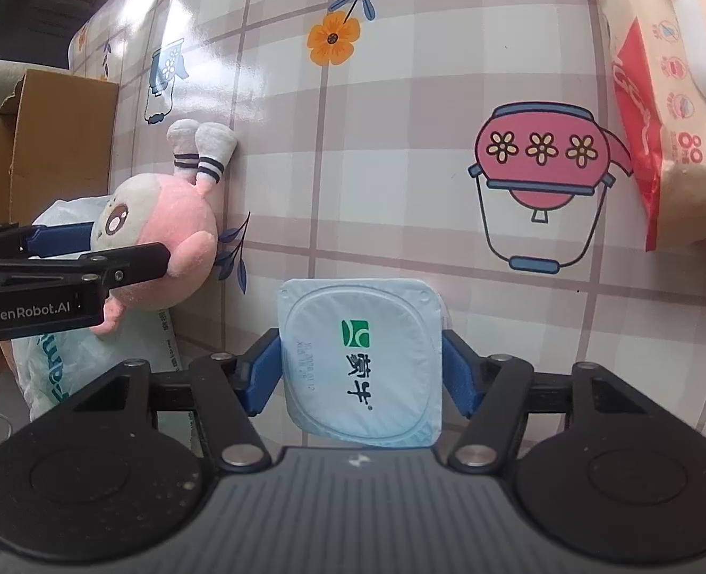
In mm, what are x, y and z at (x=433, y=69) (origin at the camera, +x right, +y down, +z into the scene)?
(40, -106, 171)

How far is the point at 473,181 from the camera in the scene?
173mm

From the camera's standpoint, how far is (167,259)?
0.203 m

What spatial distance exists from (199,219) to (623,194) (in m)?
0.219

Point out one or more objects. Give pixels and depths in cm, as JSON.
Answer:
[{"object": "square foil-lidded yogurt cup", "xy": [362, 356], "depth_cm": 12.4}]

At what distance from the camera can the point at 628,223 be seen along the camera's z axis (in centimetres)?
14.0

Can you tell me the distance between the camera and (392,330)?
0.120 m

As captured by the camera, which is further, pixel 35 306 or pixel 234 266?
pixel 234 266

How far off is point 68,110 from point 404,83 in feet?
1.152

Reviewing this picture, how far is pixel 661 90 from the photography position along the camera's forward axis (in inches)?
3.52

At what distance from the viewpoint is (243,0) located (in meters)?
0.219

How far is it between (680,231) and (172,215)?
0.789 ft

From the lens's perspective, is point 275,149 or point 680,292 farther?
point 275,149

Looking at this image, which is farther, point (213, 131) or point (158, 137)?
point (158, 137)

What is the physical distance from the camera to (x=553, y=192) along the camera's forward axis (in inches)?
6.12

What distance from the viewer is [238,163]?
239 mm

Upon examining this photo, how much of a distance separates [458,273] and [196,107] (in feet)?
0.717

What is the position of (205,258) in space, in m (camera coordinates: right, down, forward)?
(-0.085, -0.015, 0.216)
